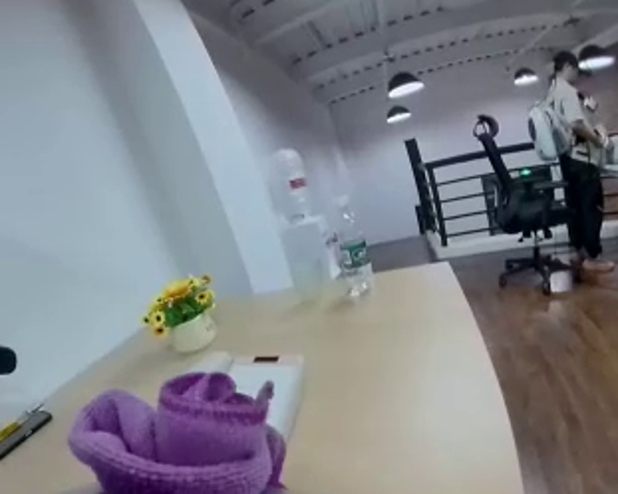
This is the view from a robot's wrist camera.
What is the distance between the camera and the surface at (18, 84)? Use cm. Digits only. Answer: 77.2
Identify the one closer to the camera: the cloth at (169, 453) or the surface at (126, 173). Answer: cloth at (169, 453)
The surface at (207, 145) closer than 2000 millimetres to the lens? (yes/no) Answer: yes
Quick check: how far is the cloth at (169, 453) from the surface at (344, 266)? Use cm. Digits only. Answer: 72.7
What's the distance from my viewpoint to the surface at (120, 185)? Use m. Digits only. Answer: 1.105
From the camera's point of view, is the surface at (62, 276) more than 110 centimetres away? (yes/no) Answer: no
